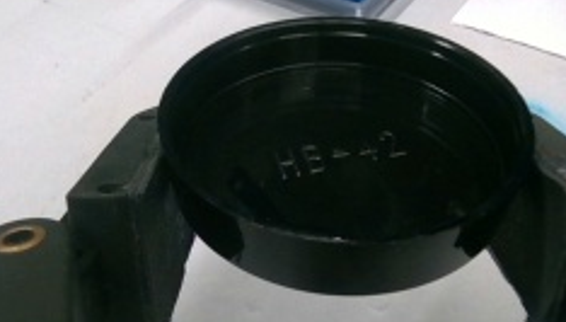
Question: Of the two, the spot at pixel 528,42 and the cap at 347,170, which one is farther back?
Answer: The spot at pixel 528,42

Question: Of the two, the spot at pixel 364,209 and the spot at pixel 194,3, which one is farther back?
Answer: The spot at pixel 194,3

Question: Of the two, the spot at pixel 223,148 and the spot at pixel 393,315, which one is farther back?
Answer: The spot at pixel 393,315

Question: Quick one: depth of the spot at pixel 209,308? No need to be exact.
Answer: Approximately 152 mm

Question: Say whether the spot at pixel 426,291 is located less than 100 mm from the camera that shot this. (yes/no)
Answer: No

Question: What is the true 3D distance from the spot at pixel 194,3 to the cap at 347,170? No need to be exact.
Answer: Approximately 196 mm

